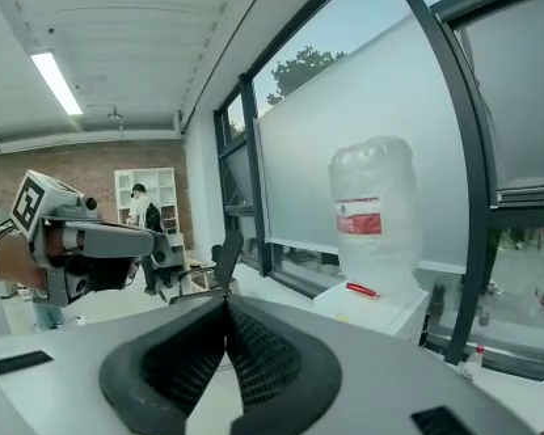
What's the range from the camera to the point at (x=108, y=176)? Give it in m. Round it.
2.6 metres

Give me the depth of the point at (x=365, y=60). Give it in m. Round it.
0.9 metres

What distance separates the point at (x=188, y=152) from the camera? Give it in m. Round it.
3.1 metres

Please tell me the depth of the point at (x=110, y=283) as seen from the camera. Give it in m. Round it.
0.2 metres

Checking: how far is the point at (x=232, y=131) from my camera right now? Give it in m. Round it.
2.5 metres

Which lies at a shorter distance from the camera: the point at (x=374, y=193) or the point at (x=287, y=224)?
the point at (x=374, y=193)

